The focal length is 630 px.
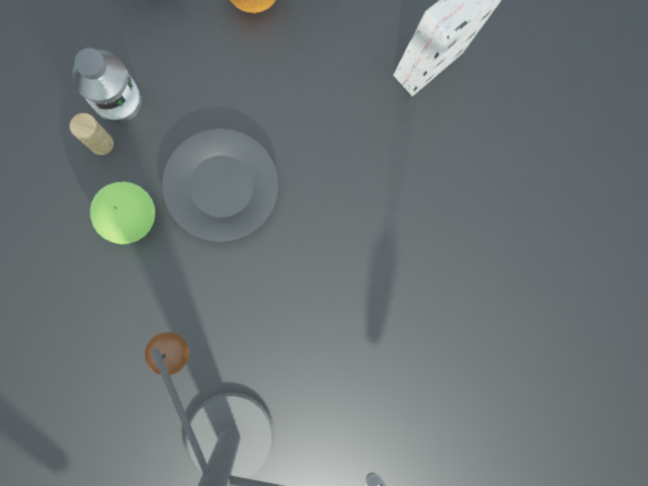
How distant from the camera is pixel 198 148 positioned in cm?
78.5

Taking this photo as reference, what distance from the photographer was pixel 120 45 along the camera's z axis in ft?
2.63

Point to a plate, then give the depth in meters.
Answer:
(220,184), 0.790 meters

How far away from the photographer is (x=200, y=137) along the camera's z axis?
2.572 ft

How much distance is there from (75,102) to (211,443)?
450 mm

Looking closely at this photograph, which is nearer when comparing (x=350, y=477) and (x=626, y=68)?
(x=350, y=477)

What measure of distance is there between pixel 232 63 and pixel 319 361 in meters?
0.39

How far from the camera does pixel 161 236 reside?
0.78 metres

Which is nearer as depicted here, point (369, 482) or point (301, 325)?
point (369, 482)

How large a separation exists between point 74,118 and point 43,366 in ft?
0.96

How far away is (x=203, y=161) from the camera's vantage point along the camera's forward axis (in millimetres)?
791

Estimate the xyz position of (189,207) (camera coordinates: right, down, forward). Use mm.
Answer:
(-165, -44, 779)

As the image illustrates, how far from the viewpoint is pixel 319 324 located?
785mm

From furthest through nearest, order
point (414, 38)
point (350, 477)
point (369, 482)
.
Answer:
point (350, 477)
point (414, 38)
point (369, 482)

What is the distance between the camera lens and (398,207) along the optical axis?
0.81 m

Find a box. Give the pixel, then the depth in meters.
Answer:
[440, 39], 0.667 meters

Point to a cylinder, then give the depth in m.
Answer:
(91, 134), 0.711 m

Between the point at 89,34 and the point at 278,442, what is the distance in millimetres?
560

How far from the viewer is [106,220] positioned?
715 millimetres

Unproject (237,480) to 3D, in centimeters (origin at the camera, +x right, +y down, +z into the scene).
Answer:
(-7.6, 20.8, 55.7)

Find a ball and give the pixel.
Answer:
(168, 348)
